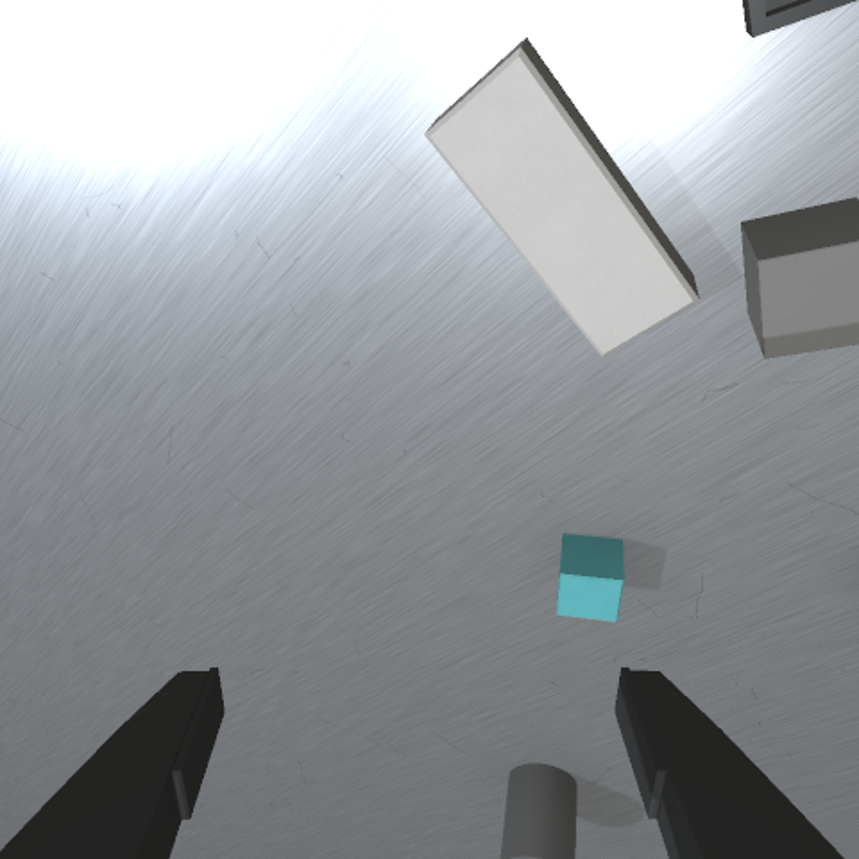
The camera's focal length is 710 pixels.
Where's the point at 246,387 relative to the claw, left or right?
Left.
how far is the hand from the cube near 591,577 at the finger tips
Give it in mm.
Around 182 mm, I'd say.
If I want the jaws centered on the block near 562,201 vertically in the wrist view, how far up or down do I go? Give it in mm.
That's 62 mm up, gripper frame.
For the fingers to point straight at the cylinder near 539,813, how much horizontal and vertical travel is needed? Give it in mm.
Correction is 64 mm to the right and 267 mm down.
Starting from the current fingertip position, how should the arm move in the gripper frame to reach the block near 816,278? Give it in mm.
Head 108 mm to the right, 44 mm up and 104 mm forward.
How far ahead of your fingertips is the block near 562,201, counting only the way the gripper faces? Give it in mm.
The block near 562,201: 124 mm.
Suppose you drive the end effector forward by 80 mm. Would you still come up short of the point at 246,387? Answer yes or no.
Yes.
